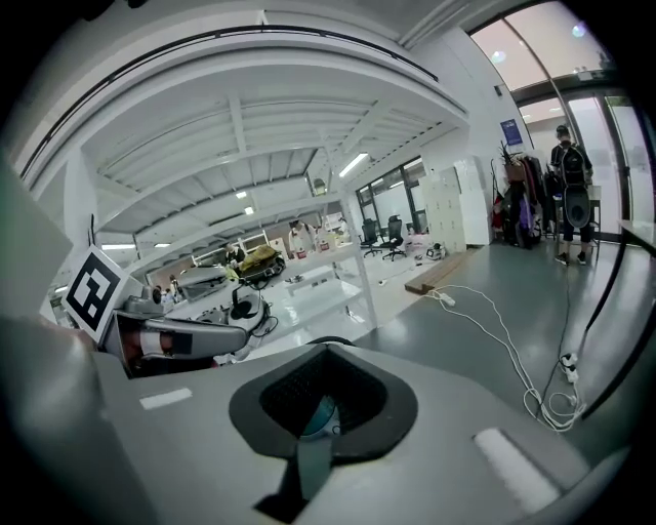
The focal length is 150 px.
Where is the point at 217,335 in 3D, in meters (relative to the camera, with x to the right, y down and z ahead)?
(-0.105, 0.068, 0.122)

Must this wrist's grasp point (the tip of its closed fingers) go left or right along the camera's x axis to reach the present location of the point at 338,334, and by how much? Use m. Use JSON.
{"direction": "right", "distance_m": 0.119}

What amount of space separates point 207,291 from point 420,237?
4.96 m

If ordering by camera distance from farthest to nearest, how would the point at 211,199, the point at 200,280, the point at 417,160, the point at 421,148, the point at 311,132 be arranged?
1. the point at 417,160
2. the point at 421,148
3. the point at 311,132
4. the point at 211,199
5. the point at 200,280

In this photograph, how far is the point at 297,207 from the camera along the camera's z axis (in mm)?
981

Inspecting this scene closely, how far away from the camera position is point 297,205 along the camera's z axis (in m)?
0.98

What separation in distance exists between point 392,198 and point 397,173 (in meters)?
0.92

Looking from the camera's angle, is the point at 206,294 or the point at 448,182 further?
the point at 448,182

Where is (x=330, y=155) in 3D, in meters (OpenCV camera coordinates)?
(0.019, -0.827, 1.017)

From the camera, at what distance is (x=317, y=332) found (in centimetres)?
166.6

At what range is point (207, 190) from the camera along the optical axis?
3.469 feet

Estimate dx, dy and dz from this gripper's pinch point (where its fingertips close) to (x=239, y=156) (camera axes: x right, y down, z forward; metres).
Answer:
(-0.569, -0.762, 0.694)

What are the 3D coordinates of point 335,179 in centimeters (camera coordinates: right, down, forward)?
(5.8, -64.1, 107.0)

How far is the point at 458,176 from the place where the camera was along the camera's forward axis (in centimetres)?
236.4

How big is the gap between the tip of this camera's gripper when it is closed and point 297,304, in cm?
131.9

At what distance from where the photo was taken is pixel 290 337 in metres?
1.69

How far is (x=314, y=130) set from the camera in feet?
7.00

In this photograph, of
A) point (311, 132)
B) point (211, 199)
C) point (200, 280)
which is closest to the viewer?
point (200, 280)

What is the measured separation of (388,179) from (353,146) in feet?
9.97

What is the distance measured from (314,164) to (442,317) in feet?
13.72

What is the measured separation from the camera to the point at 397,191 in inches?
193.01

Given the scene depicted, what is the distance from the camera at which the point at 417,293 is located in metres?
2.13

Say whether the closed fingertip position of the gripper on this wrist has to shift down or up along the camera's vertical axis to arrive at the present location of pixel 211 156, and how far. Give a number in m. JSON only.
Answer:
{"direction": "up", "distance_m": 1.703}

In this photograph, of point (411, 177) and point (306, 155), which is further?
point (411, 177)

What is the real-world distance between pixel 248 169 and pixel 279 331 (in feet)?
4.23

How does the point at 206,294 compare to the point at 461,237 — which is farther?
the point at 461,237

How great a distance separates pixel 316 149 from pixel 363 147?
3.01 meters
